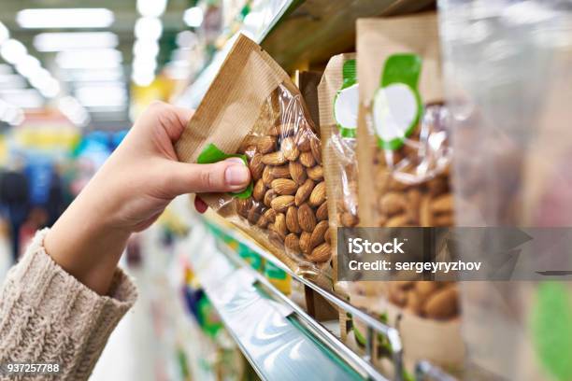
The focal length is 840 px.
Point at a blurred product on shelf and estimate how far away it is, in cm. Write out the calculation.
Pixel: (405, 178)
Endpoints: (393, 19), (413, 366)
Size in the image = √((413 − 393)² + (366 − 19)²) = 348 px
True size ≈ 22.4 cm
Depth = focal length × true size ÷ size in the image = 840 × 22.4 ÷ 348 = 54.1 cm
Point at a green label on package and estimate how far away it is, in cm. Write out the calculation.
Pixel: (397, 101)
Endpoints: (389, 148), (406, 53)
Size in the image = √((406 − 389)² + (148 − 53)²) = 97 px
True size ≈ 6.2 cm
Depth = focal length × true size ÷ size in the image = 840 × 6.2 ÷ 97 = 53.7 cm
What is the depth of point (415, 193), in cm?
53.4
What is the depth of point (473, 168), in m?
0.49
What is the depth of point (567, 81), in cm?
45.7
